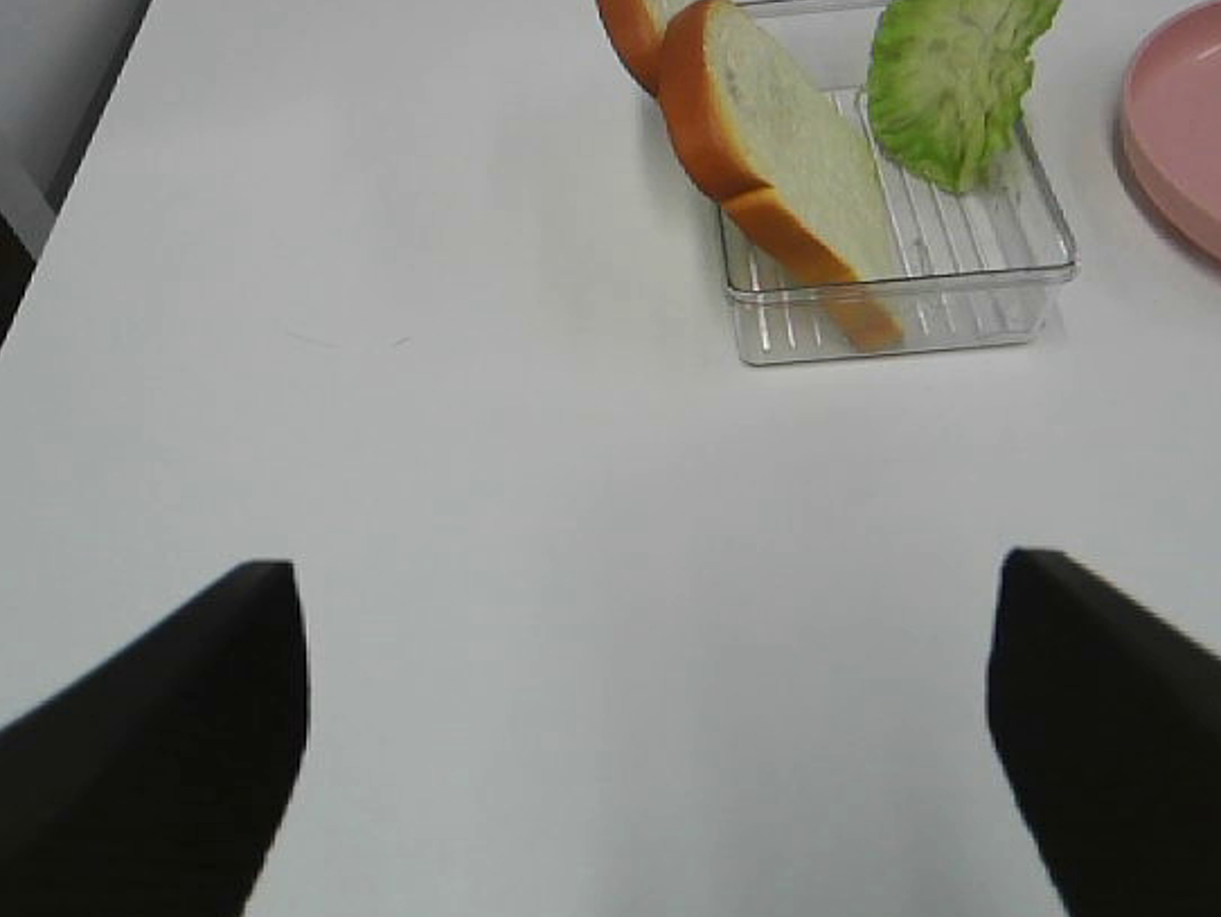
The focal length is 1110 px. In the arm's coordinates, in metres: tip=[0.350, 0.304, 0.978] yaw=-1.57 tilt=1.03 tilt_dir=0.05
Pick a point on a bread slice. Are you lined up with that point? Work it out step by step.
Bread slice: at (762, 140)
Spot straight below the gripper: below the image
Error right in the image ≈ 0.035 m
Error up in the image ≈ 0.259 m
Image right, in the arm's axes = (cos(yaw), sin(yaw)) = (cos(-1.57), sin(-1.57)) = (0.001, -1.000)
Image up, in the arm's axes = (-sin(yaw), cos(yaw)) = (1.000, 0.001)
Move = error right × image right + error up × image up = 0.035 × (0.001, -1.000) + 0.259 × (1.000, 0.001) = (0.259, -0.035) m
New position = tip + move = (0.350, 0.304) + (0.259, -0.035) = (0.609, 0.269) m
Length of the move = √(0.259² + (-0.035)²) = 0.261 m
Lined up (within 0.02 m)? 0.261 ≥ 0.02, so no
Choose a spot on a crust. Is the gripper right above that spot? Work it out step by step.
Crust: at (627, 16)
Spot straight below the gripper: below the image
Error right in the image ≈ -0.014 m
Error up in the image ≈ 0.308 m
Image right, in the arm's axes = (cos(yaw), sin(yaw)) = (cos(-1.57), sin(-1.57)) = (0.001, -1.000)
Image up, in the arm's axes = (-sin(yaw), cos(yaw)) = (1.000, 0.001)
Move = error right × image right + error up × image up = -0.014 × (0.001, -1.000) + 0.308 × (1.000, 0.001) = (0.308, 0.014) m
New position = tip + move = (0.350, 0.304) + (0.308, 0.014) = (0.658, 0.318) m
Length of the move = √(0.308² + 0.014²) = 0.308 m
Lined up (within 0.02 m)? 0.308 ≥ 0.02, so no
